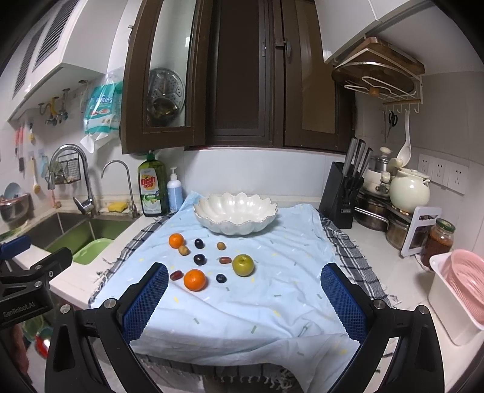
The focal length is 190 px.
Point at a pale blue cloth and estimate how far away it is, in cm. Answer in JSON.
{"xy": [276, 315], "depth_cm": 27.9}
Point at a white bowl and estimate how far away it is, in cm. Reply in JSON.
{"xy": [227, 213], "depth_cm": 70.9}
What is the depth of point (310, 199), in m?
0.78
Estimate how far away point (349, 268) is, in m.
0.41
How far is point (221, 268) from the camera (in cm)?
41.8
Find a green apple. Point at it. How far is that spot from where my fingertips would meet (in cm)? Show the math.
Where the fingertips would meet: pixel (246, 259), depth ≈ 12.9 cm
Green apple: pixel (242, 265), depth ≈ 38.3 cm
Ahead = object depth - fingertip depth = 38.3 - 12.9 = 25.4 cm
Right of the fingertips ≈ -0.5 cm
Down from the fingertips ≈ 8.5 cm
Distance = √(ahead² + right² + down²) = √(25.4² + (-0.5)² + 8.5²) = 26.8 cm
